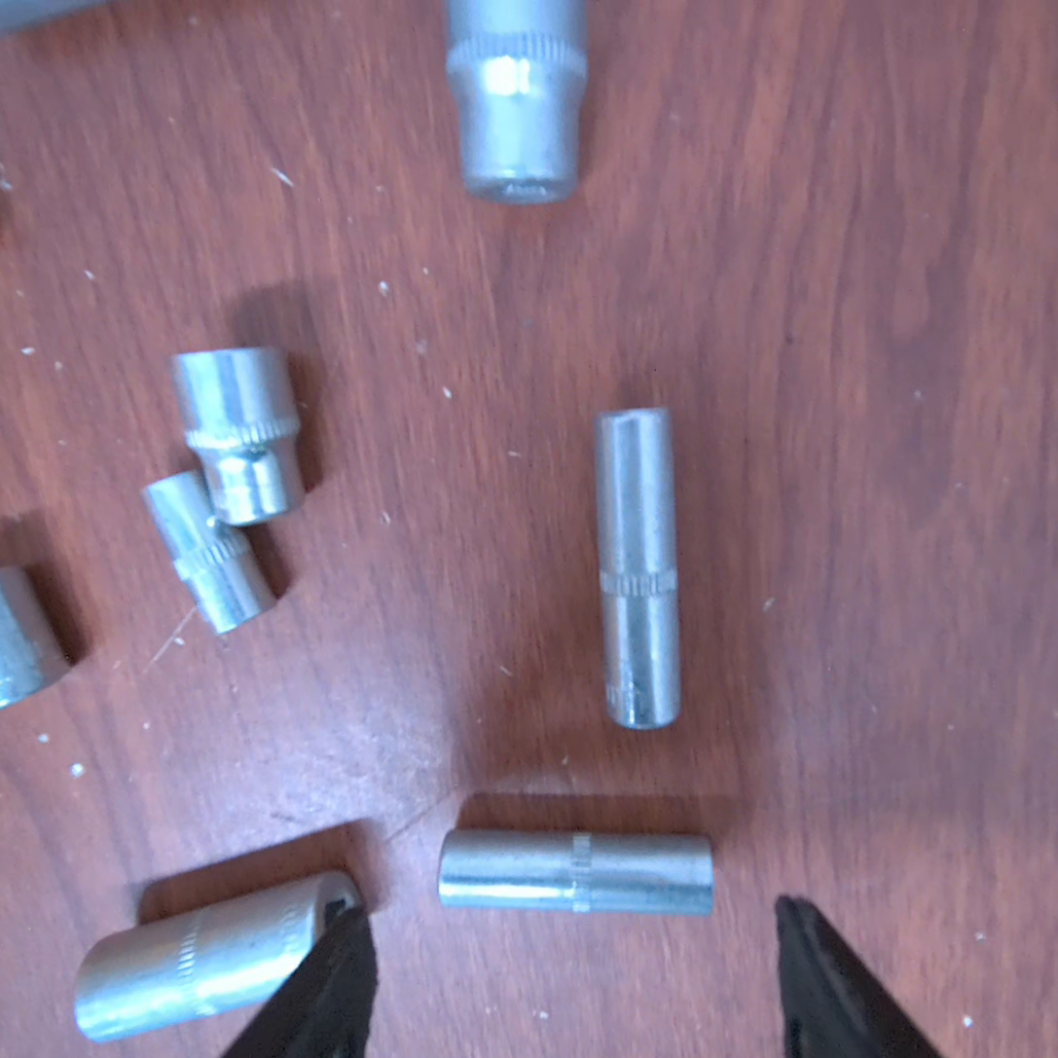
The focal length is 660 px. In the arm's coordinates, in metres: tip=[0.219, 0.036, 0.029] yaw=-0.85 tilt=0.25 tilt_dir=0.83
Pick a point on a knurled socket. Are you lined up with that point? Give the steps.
Knurled socket: at (574, 870)
Going straight down, the gripper lands at: (596, 890)
Gap right in the image: about -0.003 m
Gap up in the image: about 0.003 m
Image right, in the arm's axes = (cos(yaw), sin(yaw)) = (cos(-0.85), sin(-0.85)) = (0.660, -0.751)
Image up, in the arm's axes = (-sin(yaw), cos(yaw)) = (0.751, 0.660)
Move = gap right * image right + gap up * image up = -0.003 * (0.660, -0.751) + 0.003 * (0.751, 0.660) = (0.000, 0.004) m
New position = tip + move = (0.219, 0.036) + (0.000, 0.004) = (0.219, 0.040) m
Distance to move = sqrt(0.000^2 + 0.004^2) = 0.004 m
Lined up (within 0.02 m)? 0.004 < 0.02, so yes
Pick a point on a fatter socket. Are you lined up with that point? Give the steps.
Fatter socket: at (184, 970)
Going straight down, the gripper lands at: (596, 890)
Gap right in the image: about -0.069 m
Gap up in the image: about -0.015 m
Image right, in the arm's axes = (cos(yaw), sin(yaw)) = (cos(-0.85), sin(-0.85)) = (0.660, -0.751)
Image up, in the arm's axes = (-sin(yaw), cos(yaw)) = (0.751, 0.660)
Move = gap right * image right + gap up * image up = -0.069 * (0.660, -0.751) + (-0.015) * (0.751, 0.660) = (-0.057, 0.042) m
New position = tip + move = (0.219, 0.036) + (-0.057, 0.042) = (0.162, 0.078) m
Distance to move = sqrt((-0.057)^2 + 0.042^2) = 0.071 m
Lined up (within 0.02 m)? 0.071 >= 0.02, so no
